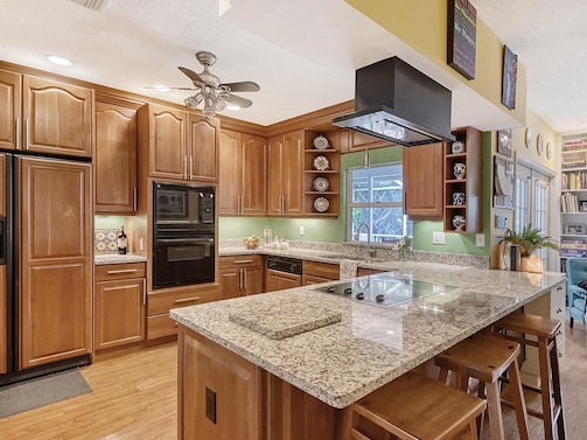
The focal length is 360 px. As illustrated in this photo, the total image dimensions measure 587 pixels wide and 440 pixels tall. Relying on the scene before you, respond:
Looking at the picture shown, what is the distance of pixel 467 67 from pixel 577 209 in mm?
4304

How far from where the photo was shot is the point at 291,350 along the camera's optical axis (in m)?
1.20

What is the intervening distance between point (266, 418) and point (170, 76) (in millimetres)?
2986

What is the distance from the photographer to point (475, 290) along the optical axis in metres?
2.27

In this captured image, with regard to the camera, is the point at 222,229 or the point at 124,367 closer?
the point at 124,367

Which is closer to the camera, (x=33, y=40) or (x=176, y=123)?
(x=33, y=40)

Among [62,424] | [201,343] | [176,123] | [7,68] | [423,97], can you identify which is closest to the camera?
[201,343]

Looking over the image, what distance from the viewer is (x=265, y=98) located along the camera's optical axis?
378 centimetres

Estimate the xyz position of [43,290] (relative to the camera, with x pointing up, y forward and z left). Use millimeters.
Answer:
(-566, 2909, 2021)

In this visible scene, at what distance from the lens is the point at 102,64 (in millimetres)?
2957

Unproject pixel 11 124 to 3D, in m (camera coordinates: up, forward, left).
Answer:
(0.75, 2.78, 2.20)

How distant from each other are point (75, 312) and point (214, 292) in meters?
1.36

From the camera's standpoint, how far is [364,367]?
3.54 feet

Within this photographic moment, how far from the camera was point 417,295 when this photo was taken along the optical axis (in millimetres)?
2014

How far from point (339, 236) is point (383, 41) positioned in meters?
3.12

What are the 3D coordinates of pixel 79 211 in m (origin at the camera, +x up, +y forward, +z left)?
(0.07, 3.08, 1.83)

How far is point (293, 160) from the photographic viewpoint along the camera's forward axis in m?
4.59

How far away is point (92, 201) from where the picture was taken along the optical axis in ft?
10.3

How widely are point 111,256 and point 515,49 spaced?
3.96 m

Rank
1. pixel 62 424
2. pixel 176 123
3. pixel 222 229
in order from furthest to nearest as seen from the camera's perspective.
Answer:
pixel 222 229, pixel 176 123, pixel 62 424

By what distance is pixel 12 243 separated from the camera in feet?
9.08

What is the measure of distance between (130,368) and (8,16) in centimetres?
276

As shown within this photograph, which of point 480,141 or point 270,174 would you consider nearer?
point 480,141
